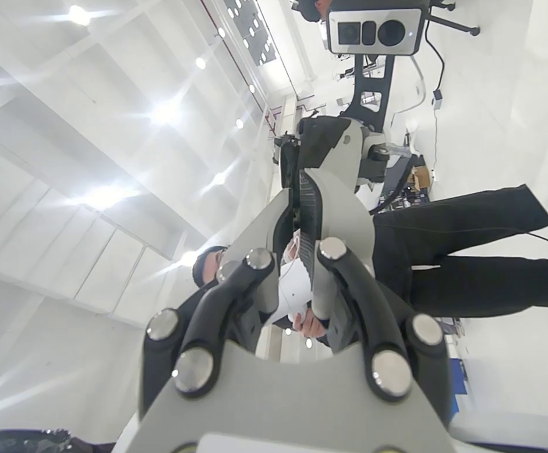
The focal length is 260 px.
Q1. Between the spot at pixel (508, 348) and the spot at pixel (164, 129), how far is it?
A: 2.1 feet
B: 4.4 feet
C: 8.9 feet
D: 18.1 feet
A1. D

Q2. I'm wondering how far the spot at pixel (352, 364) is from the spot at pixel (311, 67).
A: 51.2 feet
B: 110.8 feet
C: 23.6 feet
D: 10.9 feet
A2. C

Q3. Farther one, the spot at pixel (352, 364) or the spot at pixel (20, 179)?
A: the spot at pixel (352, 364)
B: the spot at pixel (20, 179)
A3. B

